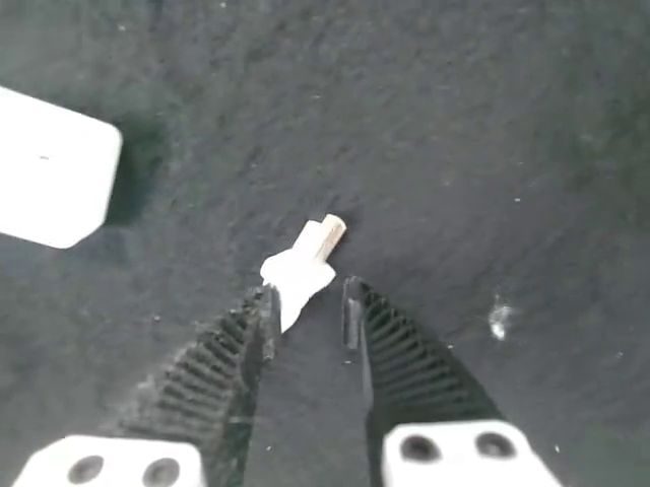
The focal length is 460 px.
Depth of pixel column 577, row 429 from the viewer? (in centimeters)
16.2
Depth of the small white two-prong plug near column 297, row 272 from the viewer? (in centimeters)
12.8
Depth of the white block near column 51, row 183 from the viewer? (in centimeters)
10.7
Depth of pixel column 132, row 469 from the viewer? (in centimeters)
7.2
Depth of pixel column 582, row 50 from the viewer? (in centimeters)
12.4
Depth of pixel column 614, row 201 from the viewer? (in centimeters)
13.7
